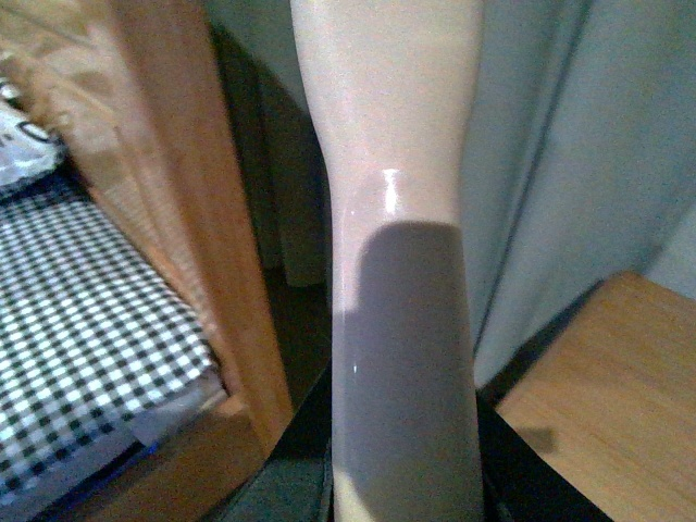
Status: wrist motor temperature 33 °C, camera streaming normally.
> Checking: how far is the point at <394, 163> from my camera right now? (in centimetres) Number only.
7.5
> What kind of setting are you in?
It looks like a bedroom with wooden furniture and a curtain.
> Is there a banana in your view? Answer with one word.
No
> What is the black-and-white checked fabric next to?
A wooden post or panel
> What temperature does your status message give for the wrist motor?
The wrist motor temperature is 33 °C.
